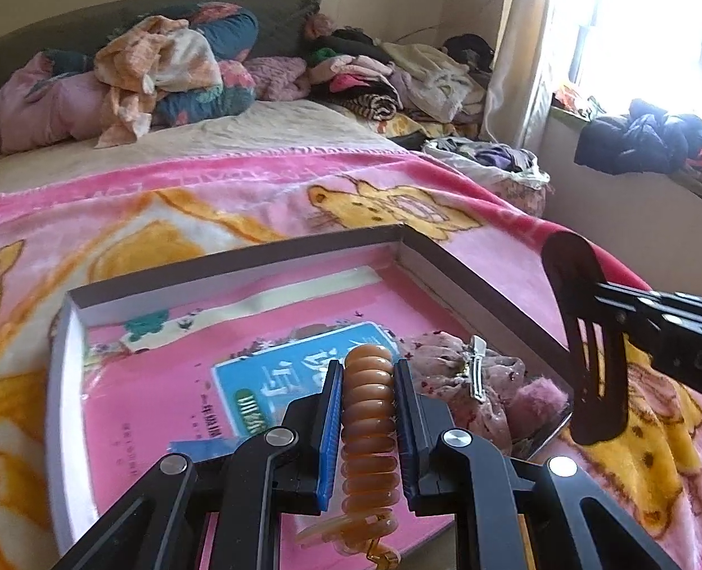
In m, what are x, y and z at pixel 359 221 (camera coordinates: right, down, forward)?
(0.009, -0.075, 0.407)

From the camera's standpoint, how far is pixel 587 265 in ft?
0.467

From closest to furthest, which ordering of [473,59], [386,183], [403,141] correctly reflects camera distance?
[386,183] < [403,141] < [473,59]

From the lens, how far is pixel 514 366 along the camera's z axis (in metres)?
0.202

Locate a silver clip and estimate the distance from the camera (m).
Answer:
(473,381), 0.183 m

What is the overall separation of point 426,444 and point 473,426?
115 mm

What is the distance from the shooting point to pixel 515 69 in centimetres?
135.1

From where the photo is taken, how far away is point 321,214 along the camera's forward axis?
418 mm

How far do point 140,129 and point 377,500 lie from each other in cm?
98.6

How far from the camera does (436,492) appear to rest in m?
0.064

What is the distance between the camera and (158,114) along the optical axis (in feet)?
2.660

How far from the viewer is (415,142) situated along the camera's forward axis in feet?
4.799

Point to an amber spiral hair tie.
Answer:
(368, 426)

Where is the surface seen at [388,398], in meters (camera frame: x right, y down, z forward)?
(0.012, 0.036, 0.105)

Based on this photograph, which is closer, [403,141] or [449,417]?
[449,417]

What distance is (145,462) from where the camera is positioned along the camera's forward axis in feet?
0.478

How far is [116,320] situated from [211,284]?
0.273ft

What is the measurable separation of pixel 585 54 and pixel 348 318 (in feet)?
8.450

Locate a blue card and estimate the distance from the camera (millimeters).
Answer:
(287,375), 208 millimeters

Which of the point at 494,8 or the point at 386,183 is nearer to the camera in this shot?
the point at 386,183

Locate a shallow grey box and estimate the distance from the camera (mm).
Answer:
[468, 274], 275 mm
